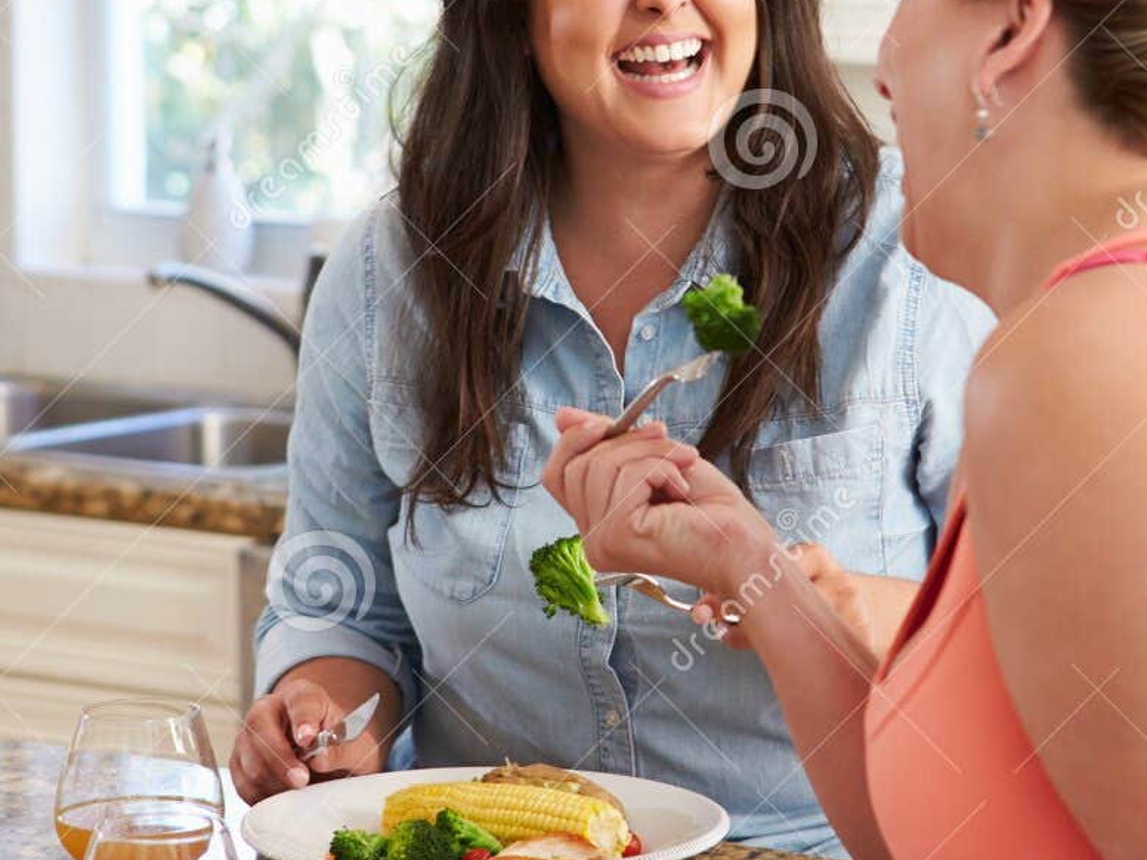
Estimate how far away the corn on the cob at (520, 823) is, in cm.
150.6
